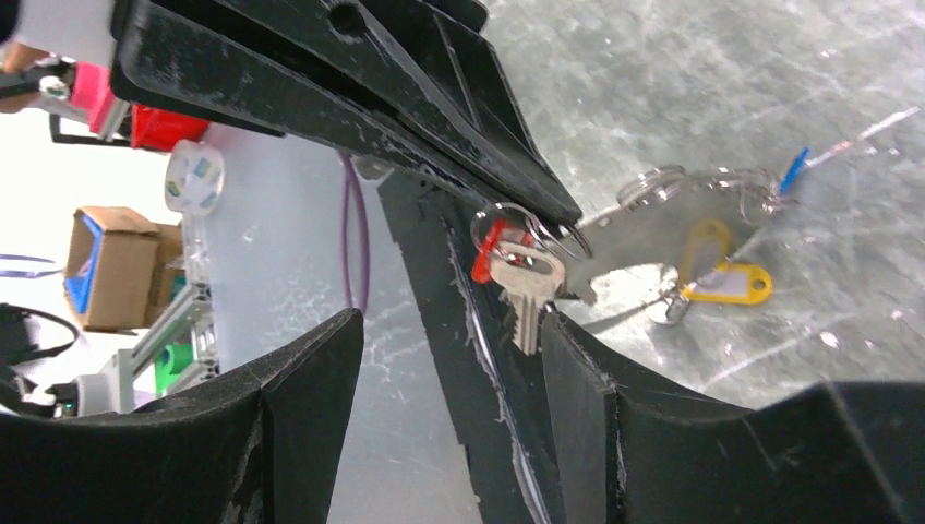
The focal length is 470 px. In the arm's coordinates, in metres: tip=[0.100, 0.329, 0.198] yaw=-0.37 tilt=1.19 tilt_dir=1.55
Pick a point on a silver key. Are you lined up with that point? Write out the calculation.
Silver key: pixel (531, 281)
Spot straight below the gripper: (659, 335)
Error right in the image ≈ 0.022 m, after correcting for the viewing angle (in raw pixels, the point is left of the landing spot)
Error up in the image ≈ 0.012 m
Image right, in the arm's axes = (cos(yaw), sin(yaw)) = (cos(-0.37), sin(-0.37)) = (0.932, -0.362)
Image up, in the arm's axes = (-sin(yaw), cos(yaw)) = (0.362, 0.932)
Move = error right * image right + error up * image up = 0.022 * (0.932, -0.362) + 0.012 * (0.362, 0.932) = (0.025, 0.003) m
Goal = tip + move = (0.100, 0.329) + (0.025, 0.003) = (0.125, 0.332) m
Length of the move = sqrt(0.025^2 + 0.003^2) = 0.025 m
Lined up (within 0.02 m)? 0.025 >= 0.02, so no
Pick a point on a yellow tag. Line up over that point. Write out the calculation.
Yellow tag: pixel (736, 284)
Spot straight below the gripper: (659, 335)
Error right in the image ≈ 0.045 m
Error up in the image ≈ 0.027 m
Image right, in the arm's axes = (cos(yaw), sin(yaw)) = (cos(-0.37), sin(-0.37)) = (0.932, -0.362)
Image up, in the arm's axes = (-sin(yaw), cos(yaw)) = (0.362, 0.932)
Move = error right * image right + error up * image up = 0.045 * (0.932, -0.362) + 0.027 * (0.362, 0.932) = (0.052, 0.009) m
Goal = tip + move = (0.100, 0.329) + (0.052, 0.009) = (0.152, 0.338) m
Length of the move = sqrt(0.052^2 + 0.009^2) = 0.053 m
Lined up before the move (within 0.02 m)? 0.053 >= 0.02, so no
